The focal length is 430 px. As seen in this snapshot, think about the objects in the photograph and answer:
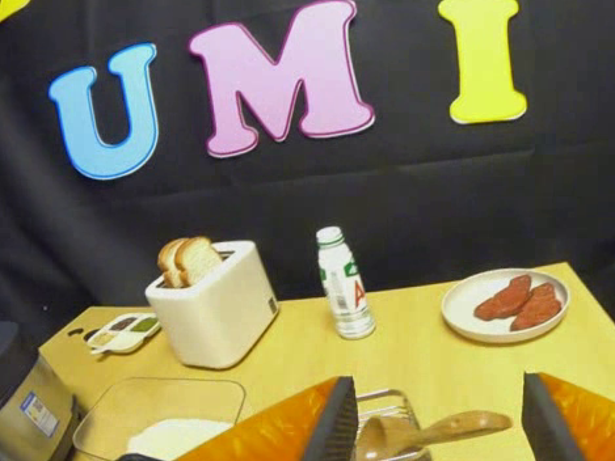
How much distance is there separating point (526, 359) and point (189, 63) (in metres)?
0.91

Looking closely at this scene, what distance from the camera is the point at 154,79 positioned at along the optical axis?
2.854 ft

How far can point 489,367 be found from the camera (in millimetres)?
504

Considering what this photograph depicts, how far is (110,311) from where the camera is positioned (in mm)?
1015

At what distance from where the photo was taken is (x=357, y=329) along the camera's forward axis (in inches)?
26.86

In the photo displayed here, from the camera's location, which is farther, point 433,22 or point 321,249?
point 433,22

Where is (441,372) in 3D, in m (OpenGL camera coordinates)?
(0.171, -0.227, -0.532)

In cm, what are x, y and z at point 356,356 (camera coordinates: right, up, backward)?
(6.6, -22.5, -63.5)

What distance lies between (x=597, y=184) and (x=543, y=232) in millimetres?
193

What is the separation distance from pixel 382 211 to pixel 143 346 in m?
0.61

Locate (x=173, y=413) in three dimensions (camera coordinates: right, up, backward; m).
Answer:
(-0.230, -0.318, -0.581)

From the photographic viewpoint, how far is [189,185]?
3.076 feet

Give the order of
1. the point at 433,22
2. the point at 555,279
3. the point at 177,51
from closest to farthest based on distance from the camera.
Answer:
the point at 555,279, the point at 433,22, the point at 177,51

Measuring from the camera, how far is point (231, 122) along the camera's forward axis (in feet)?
2.89

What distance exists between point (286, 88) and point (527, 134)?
540mm

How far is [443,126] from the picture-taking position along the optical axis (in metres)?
0.83

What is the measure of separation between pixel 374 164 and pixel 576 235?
53.1 centimetres

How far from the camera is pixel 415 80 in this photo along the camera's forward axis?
80.7 cm

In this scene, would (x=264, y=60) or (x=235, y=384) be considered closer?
(x=235, y=384)

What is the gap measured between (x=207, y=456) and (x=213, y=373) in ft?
2.06

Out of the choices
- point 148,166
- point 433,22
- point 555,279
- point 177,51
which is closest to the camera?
point 555,279

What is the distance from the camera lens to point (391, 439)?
0.33m
